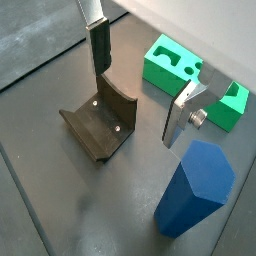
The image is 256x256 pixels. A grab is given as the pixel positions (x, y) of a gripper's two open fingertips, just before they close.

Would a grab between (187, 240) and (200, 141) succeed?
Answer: Yes

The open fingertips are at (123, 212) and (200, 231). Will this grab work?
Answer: No

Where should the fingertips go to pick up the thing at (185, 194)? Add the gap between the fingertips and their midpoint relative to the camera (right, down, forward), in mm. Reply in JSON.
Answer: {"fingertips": [[171, 154], [223, 221]], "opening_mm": 71, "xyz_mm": [76, 47, 169]}

